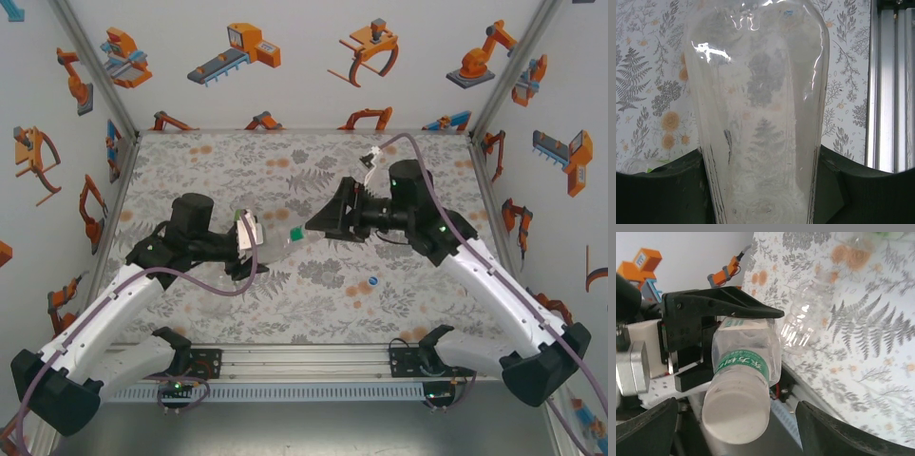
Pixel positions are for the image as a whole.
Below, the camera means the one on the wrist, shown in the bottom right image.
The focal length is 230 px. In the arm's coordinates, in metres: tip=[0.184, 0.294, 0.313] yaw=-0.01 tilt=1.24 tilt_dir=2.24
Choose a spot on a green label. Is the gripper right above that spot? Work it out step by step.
Green label: pixel (741, 358)
Where the gripper would land: (736, 403)
Offset right in the picture ≈ -0.010 m (measured parallel to the ground, though from here the point appears right of the landing spot)
Offset up in the picture ≈ 0.029 m
Picture right, in the arm's axes = (cos(yaw), sin(yaw)) = (cos(-0.01), sin(-0.01)) = (1.000, -0.010)
Picture up, in the arm's axes = (-sin(yaw), cos(yaw)) = (0.010, 1.000)
Move = offset right × picture right + offset up × picture up = -0.010 × (1.000, -0.010) + 0.029 × (0.010, 1.000) = (-0.010, 0.029) m
Goal = tip + move = (0.184, 0.294) + (-0.010, 0.029) = (0.174, 0.323) m
Length of the move = √((-0.010)² + 0.029²) = 0.031 m
Lined up (within 0.02 m)? 0.031 ≥ 0.02, so no
